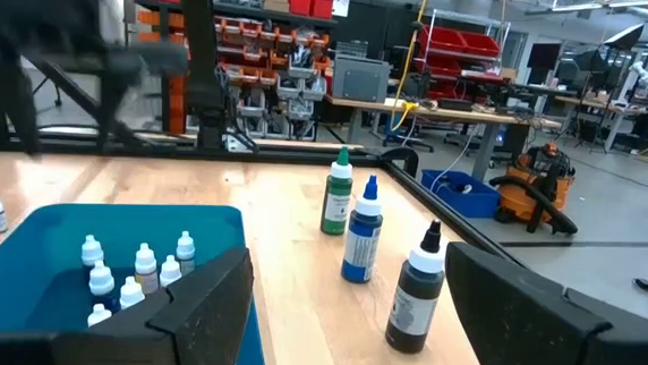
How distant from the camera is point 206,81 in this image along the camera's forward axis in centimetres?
64.3

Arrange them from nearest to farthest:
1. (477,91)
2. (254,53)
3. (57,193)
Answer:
(57,193) → (254,53) → (477,91)

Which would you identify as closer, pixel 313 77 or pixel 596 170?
pixel 313 77

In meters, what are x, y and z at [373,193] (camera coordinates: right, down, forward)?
(0.050, 0.011, 0.379)

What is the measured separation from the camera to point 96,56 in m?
0.272

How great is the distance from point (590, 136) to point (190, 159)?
18.735 ft

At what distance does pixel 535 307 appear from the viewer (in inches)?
2.73

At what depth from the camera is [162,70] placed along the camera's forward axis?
0.302 m

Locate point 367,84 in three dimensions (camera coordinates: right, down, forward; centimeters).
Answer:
(26.1, -58.8, 223.5)

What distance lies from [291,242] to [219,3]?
6.224ft

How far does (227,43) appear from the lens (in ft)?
6.752

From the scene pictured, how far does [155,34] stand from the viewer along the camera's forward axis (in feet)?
7.631

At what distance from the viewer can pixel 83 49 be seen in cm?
26.6

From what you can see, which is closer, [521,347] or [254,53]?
[521,347]

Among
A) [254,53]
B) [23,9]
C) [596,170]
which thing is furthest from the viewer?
[596,170]

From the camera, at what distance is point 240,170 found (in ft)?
2.216

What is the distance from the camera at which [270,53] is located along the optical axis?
211.9 cm

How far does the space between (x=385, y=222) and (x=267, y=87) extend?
178.3 cm

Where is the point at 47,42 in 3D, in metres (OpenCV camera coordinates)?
(-0.196, -0.099, 0.256)

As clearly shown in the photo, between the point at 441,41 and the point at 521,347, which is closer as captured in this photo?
the point at 521,347

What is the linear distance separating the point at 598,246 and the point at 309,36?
235.2cm

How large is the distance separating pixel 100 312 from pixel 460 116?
2544mm

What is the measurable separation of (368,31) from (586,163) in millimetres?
3301
